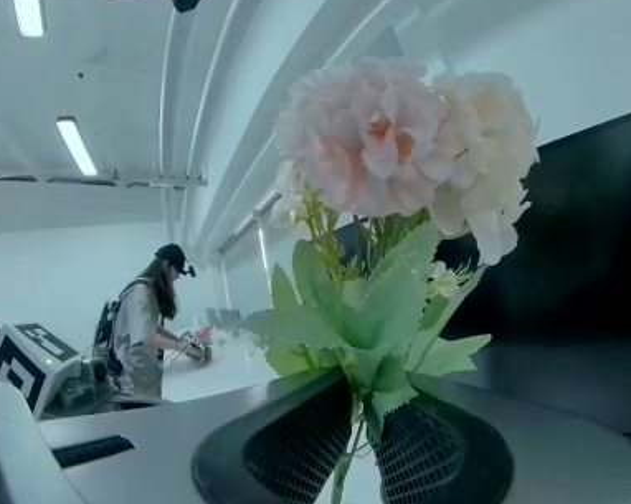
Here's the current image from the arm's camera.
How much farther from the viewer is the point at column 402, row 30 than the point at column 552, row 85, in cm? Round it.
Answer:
25 centimeters
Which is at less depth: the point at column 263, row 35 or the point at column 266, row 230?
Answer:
the point at column 263, row 35
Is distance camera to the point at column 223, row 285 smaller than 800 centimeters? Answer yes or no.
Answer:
yes
